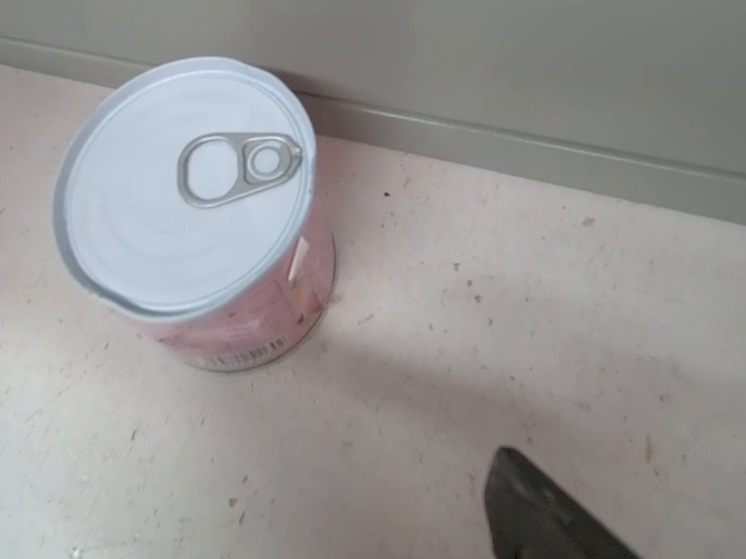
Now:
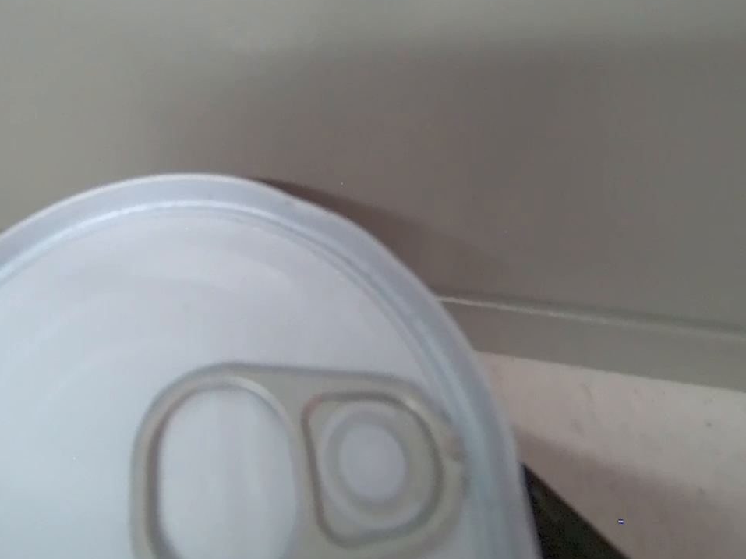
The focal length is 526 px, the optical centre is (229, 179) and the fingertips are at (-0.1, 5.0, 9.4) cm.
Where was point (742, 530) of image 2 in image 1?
[557, 257]
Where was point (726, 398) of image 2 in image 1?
[581, 195]
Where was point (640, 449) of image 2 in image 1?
[516, 215]
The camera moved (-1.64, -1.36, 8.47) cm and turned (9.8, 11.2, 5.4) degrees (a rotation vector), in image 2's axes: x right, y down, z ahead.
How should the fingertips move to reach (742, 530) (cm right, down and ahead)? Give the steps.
In image 1: (557, 257)
Lens distortion: small
Without the rotation = (557, 257) rotated by (-9.8, -11.2, -5.4) degrees = (446, 315)
Parallax in x = 446 - 742 = -296 px
Pixels from centre = 446 - 229 = 217 px
Depth = (focal length × move right - pixels from centre × move ahead) / parallax = (526 × (-1.64) - 217 × 8.47) / (-296) = (-862.64 - 1837.99) / (-296) = -2700.63 / (-296) = 9.1 cm
Right of the camera ≈ 9.0 cm
Down from the camera ≈ 5.7 cm
Offset = (right, down, depth) - fingertips = (9.0, 5.7, 9.1) - (-0.1, 5.0, 9.4) = (9.1, 0.7, -0.3) cm
Would the fingertips close on that exact spot? no
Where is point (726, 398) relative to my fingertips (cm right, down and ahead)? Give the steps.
In image 1: (581, 195)
Lens distortion: small
Without the rotation = (581, 195) rotated by (-9.8, -11.2, -5.4) degrees = (455, 254)
Parallax in x = 455 - 726 = -271 px
Pixels from centre = 455 - 229 = 226 px
Depth = (focal length × move right - pixels from centre × move ahead) / parallax = (526 × (-1.64) - 226 × 8.47) / (-271) = (-862.64 - 1914.22) / (-271) = -2776.86 / (-271) = 10.2 cm
Right of the camera ≈ 9.7 cm
Down from the camera ≈ 4.0 cm
Offset = (right, down, depth) - fingertips = (9.7, 4.0, 10.2) - (-0.1, 5.0, 9.4) = (9.8, -1.0, 0.8) cm
Would the fingertips close on that exact spot? no
